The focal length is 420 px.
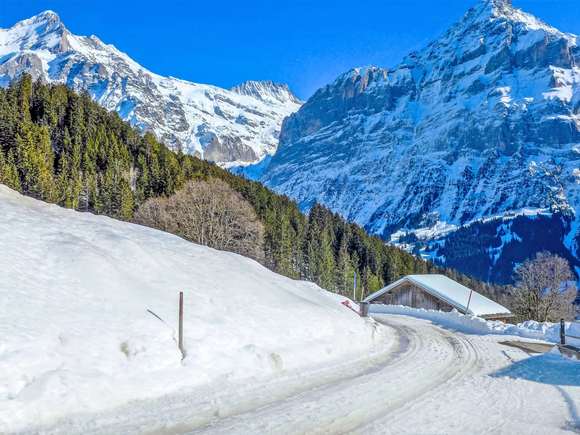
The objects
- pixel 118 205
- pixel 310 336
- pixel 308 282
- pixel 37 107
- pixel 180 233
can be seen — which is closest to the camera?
pixel 310 336

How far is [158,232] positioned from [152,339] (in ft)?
34.8

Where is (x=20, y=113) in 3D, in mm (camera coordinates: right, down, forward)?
(-39461, -15245, 61094)

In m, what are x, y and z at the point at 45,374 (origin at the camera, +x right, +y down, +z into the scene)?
(-3.83, 2.46, 6.52)

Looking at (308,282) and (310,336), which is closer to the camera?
(310,336)

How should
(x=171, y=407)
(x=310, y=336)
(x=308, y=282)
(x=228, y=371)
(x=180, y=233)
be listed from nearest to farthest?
(x=171, y=407), (x=228, y=371), (x=310, y=336), (x=308, y=282), (x=180, y=233)

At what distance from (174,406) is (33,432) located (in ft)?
6.62

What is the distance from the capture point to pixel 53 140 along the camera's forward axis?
68.5 metres

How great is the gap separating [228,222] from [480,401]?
4149cm

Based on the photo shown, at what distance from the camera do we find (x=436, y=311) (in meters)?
32.3

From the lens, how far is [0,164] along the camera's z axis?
49000mm

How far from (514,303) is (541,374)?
201 ft

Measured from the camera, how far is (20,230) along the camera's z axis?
433 inches

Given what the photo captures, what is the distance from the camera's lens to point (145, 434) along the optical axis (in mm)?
5840

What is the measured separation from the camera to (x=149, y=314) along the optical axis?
922 centimetres

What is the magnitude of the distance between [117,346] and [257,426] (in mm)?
3248

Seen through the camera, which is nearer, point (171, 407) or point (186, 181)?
point (171, 407)

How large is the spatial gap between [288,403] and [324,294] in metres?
14.8

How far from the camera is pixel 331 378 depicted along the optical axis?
31.0 feet

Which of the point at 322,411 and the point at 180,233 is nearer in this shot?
the point at 322,411

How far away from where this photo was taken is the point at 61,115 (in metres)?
73.1

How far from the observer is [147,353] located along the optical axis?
8031mm

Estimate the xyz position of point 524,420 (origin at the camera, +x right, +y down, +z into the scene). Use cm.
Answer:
(403, 348, 716)
